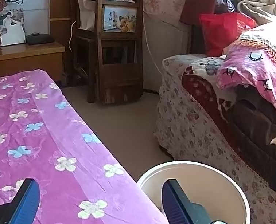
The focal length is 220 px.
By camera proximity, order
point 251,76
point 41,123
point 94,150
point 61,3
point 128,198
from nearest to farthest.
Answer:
point 128,198, point 94,150, point 41,123, point 251,76, point 61,3

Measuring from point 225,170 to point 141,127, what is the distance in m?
0.681

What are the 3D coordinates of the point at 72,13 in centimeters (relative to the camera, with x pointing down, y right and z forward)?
(-80.3, -49.4, 162.0)

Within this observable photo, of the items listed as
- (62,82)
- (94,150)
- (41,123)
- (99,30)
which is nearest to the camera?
(94,150)

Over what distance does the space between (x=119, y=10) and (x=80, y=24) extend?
1.134 ft

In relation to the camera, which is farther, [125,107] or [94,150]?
[125,107]

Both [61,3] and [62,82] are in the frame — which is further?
[62,82]

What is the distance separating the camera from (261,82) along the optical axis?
604 millimetres

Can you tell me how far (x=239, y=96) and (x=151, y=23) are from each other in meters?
1.172

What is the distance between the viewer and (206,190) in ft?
1.772

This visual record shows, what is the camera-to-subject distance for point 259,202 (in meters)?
0.634

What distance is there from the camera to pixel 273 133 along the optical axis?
595mm

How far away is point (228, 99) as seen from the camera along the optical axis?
2.413 feet

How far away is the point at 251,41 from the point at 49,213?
2.627 ft

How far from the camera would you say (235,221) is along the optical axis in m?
0.433

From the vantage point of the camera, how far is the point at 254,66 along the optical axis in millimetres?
631

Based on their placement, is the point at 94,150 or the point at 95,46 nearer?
the point at 94,150

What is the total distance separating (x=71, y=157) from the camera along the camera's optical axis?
0.376m

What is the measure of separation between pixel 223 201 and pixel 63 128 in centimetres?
42.3

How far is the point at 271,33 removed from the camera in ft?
2.410

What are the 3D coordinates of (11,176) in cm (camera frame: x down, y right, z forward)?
(10.3, -19.9, 30.4)

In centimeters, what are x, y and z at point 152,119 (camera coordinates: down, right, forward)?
(5.2, 9.8, 146.3)

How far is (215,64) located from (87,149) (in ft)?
2.109
